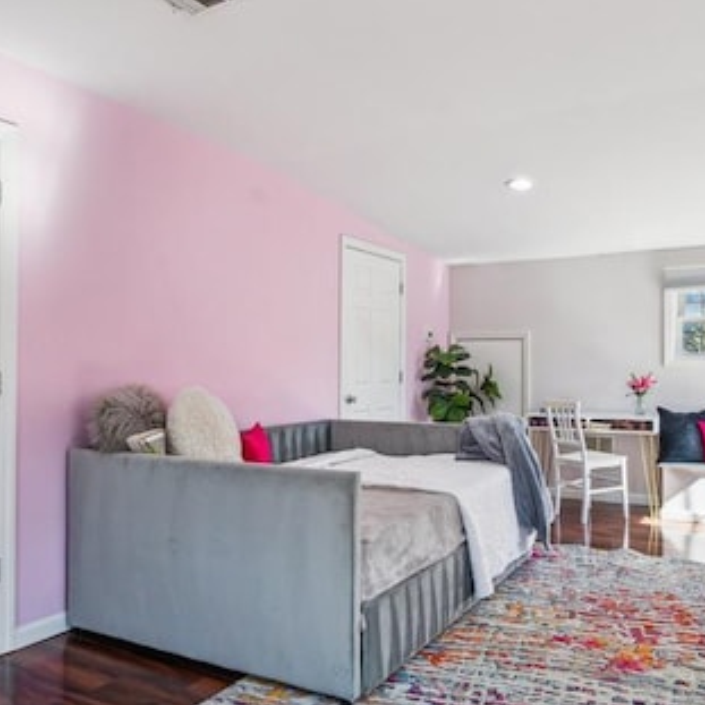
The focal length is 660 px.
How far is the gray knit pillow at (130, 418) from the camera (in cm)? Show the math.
Edges: (84, 420), (165, 420)
Real span ~ 34.1 cm
Apparent span = 165 - 84 = 81 px
Distance = focal length * real span / apparent span = 660 * 34.1 / 81 = 277.9 cm
